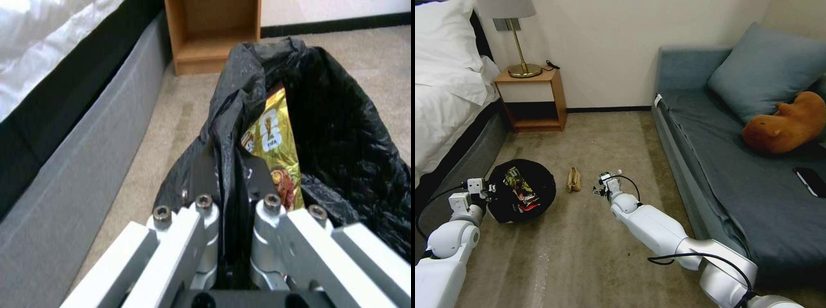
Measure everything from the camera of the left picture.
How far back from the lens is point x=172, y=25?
90.8 cm
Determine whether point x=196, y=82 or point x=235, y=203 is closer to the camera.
Point x=235, y=203
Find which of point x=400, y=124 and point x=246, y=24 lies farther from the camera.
Point x=246, y=24
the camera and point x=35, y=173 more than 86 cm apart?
No
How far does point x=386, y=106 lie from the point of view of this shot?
67.0 cm
